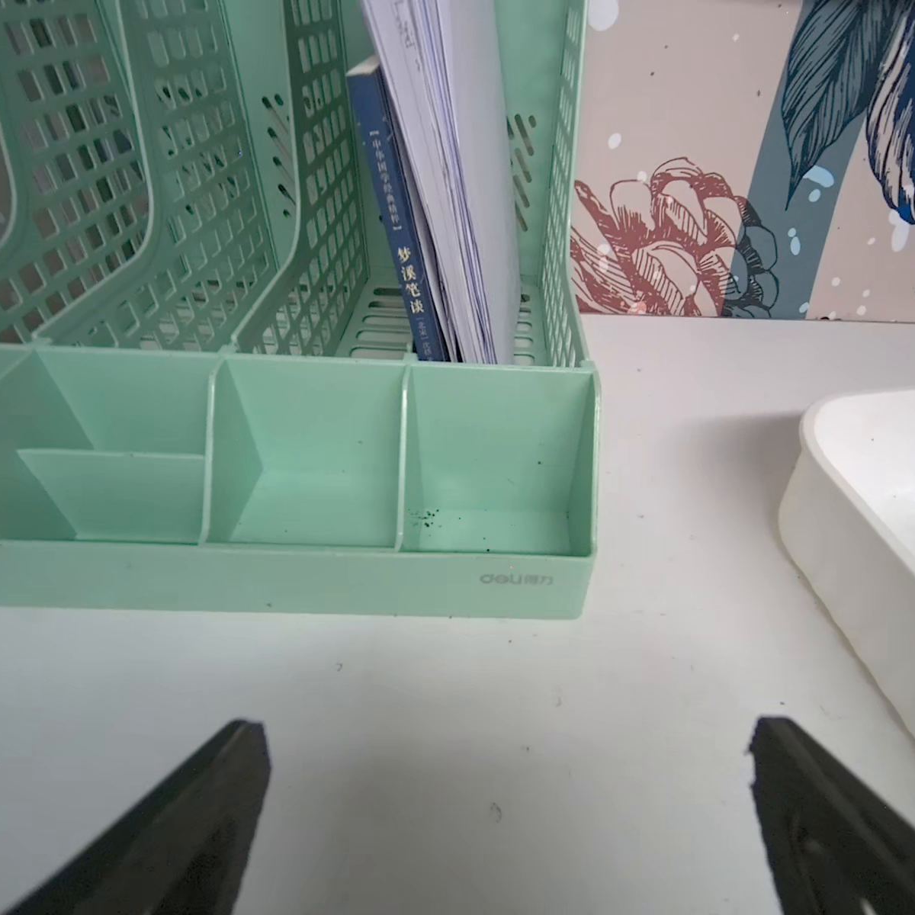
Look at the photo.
can u tell if the blue book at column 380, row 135 is left or right of gripper
Looks like left.

Report the distance the blue book lies ahead of the fingertips along the gripper's heading.
Approx. 0.142 m.

How far do you have to raise or lower the gripper, in its own frame, to point straight at the blue book?
Target offset 0.098 m up.

